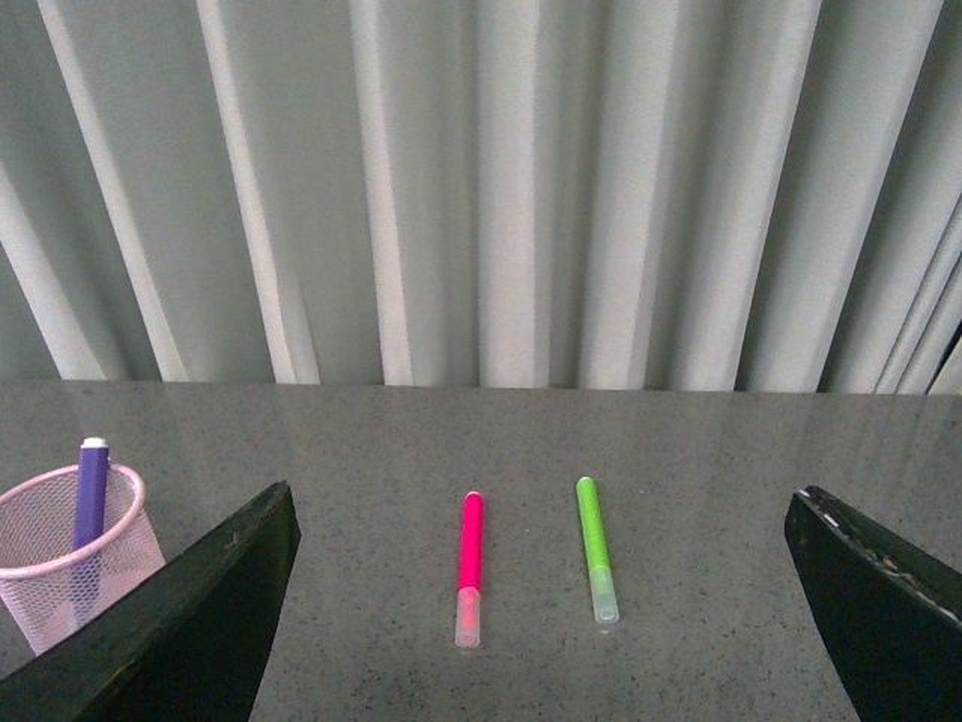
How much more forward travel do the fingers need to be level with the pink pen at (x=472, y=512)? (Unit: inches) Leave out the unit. 10.7
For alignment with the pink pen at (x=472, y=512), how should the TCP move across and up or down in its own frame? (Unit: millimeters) 16 left, then 261 down
